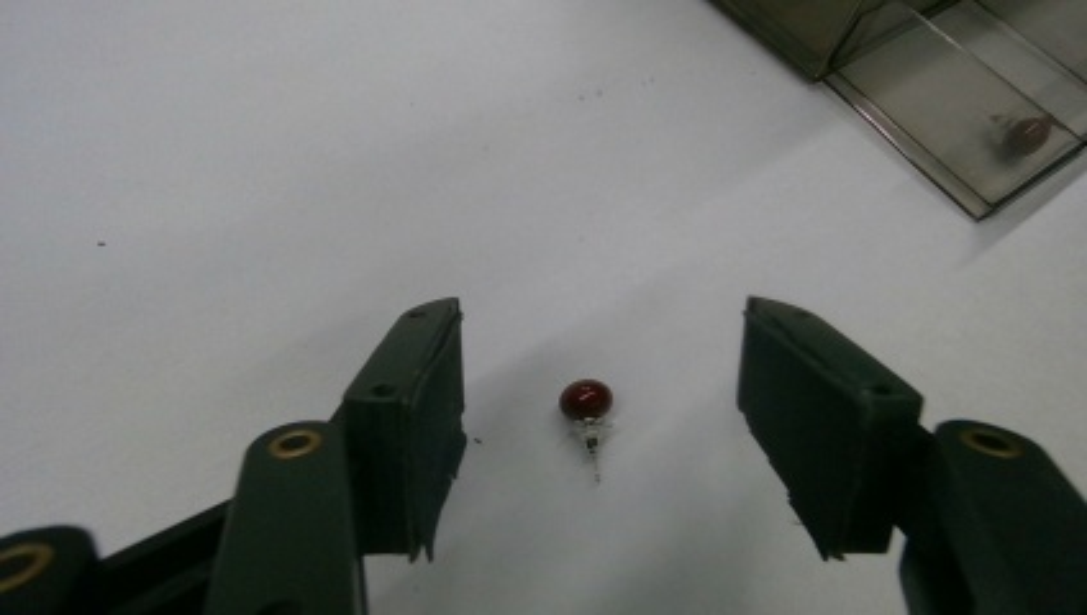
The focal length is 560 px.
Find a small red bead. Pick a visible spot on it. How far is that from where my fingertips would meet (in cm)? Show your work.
Where the fingertips would meet: pixel (591, 344), depth ≈ 11.4 cm
Small red bead: pixel (585, 395), depth ≈ 12.0 cm
Ahead = object depth - fingertip depth = 12.0 - 11.4 = 0.6 cm
Right of the fingertips ≈ -0.1 cm
Down from the fingertips ≈ 1.1 cm
Total distance = √(ahead² + right² + down²) = √(0.6² + (-0.1)² + 1.1²) = 1.3 cm
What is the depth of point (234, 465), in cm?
11.8
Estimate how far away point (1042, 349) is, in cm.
13.9
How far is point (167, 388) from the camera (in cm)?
12.5
